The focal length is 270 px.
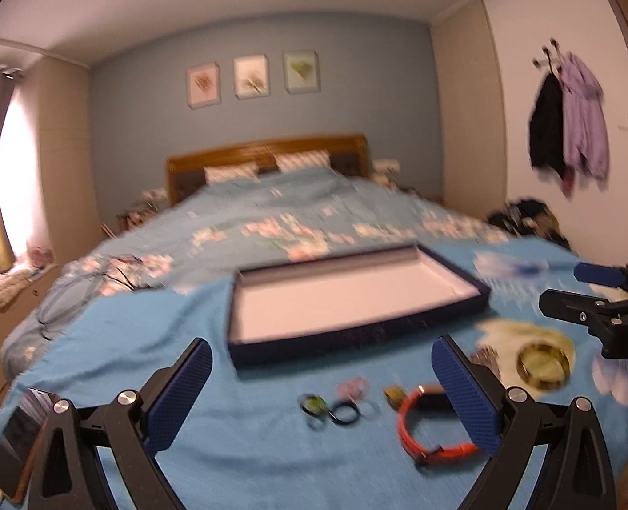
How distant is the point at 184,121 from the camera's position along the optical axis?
81.44 inches

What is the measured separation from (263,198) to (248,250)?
0.947m

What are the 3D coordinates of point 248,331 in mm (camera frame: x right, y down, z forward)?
(-74, 86, 296)

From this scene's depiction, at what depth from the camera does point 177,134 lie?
210.2 centimetres

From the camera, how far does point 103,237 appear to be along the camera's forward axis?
2.272m

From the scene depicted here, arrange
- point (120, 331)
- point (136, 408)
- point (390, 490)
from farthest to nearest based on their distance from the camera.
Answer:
point (120, 331) > point (390, 490) > point (136, 408)

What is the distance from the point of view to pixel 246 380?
0.736ft

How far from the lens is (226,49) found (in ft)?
6.171

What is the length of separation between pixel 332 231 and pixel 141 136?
2280 mm

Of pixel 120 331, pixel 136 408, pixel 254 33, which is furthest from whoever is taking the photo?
pixel 254 33

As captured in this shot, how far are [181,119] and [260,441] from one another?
8.590ft

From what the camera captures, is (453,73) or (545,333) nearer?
(545,333)

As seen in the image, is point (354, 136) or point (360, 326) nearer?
point (360, 326)

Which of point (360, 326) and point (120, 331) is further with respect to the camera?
point (120, 331)

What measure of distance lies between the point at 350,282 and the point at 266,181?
1753 mm

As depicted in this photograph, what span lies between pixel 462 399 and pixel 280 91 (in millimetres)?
2536

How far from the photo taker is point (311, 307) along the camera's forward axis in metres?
0.338

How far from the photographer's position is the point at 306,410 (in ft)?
0.613

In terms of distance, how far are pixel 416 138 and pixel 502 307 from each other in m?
2.516

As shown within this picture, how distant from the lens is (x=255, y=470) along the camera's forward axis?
137 mm

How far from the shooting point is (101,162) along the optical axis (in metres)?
2.046

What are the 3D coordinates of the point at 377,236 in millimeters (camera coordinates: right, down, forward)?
(210, -63, 889)

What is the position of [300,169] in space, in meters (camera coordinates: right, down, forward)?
(-0.108, -0.657, 2.047)
